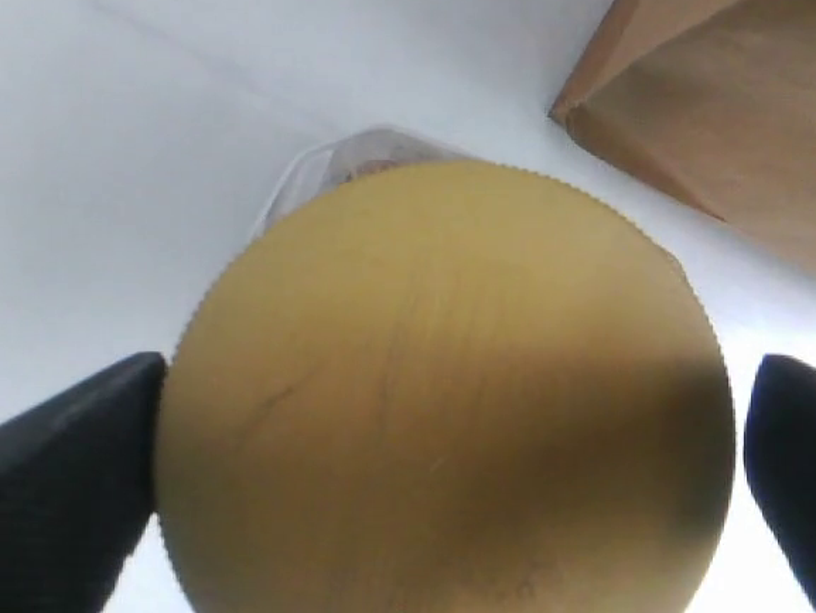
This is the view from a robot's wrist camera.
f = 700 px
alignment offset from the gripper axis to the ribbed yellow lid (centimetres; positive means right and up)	0, 1
